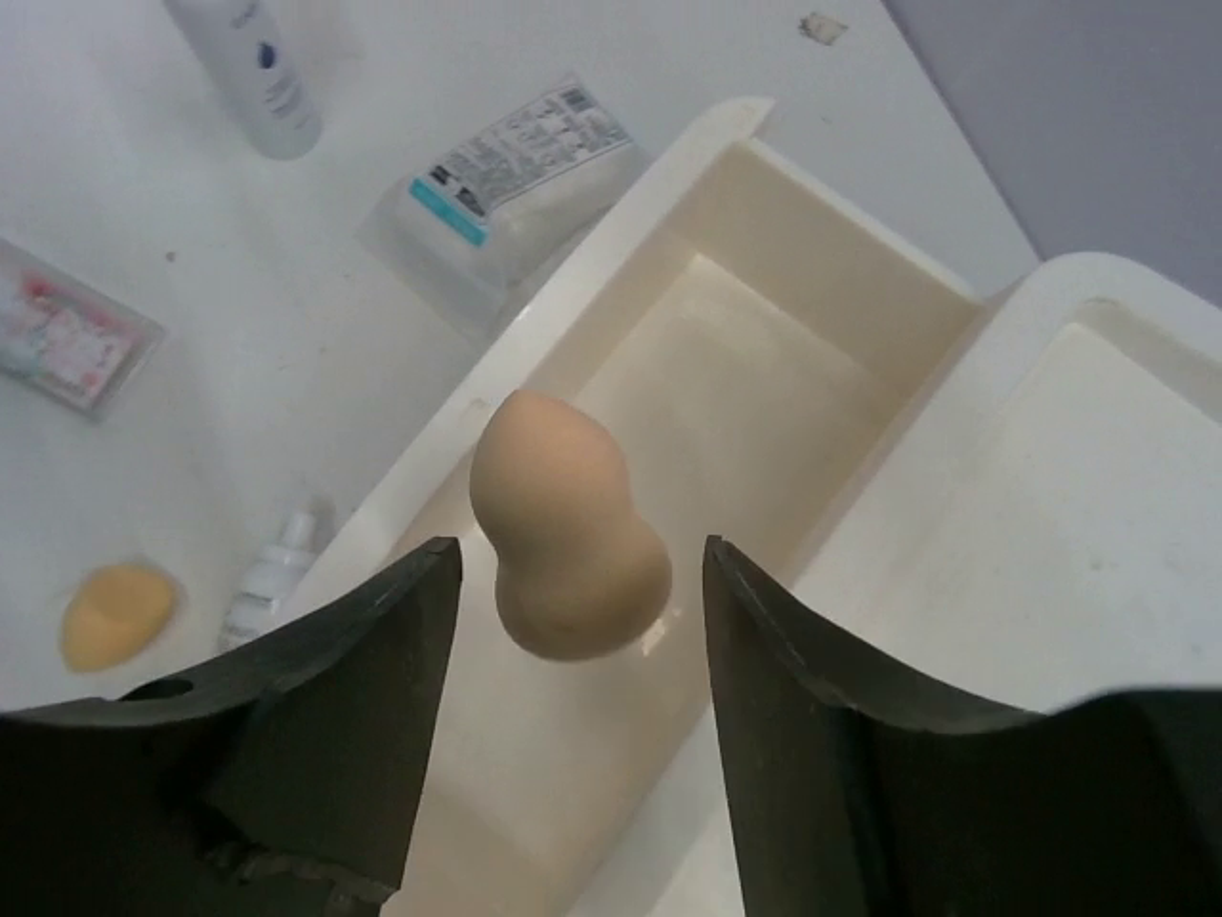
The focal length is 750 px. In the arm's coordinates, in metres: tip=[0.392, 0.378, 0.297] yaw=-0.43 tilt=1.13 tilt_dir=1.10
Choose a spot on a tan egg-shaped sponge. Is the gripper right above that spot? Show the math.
Tan egg-shaped sponge: at (568, 526)
Spot straight below the gripper: (577, 559)
Error right in the image ≈ -0.002 m
Error up in the image ≈ 0.007 m
Image right, in the arm's axes = (cos(yaw), sin(yaw)) = (cos(-0.43), sin(-0.43)) = (0.909, -0.417)
Image up, in the arm's axes = (-sin(yaw), cos(yaw)) = (0.417, 0.909)
Move = error right · image right + error up · image up = -0.002 · (0.909, -0.417) + 0.007 · (0.417, 0.909) = (0.001, 0.007) m
Target = tip + move = (0.392, 0.378) + (0.001, 0.007) = (0.393, 0.385) m
Length of the move = √(0.001² + 0.007²) = 0.007 m
Lined up (within 0.02 m)? 0.007 < 0.02, so yes
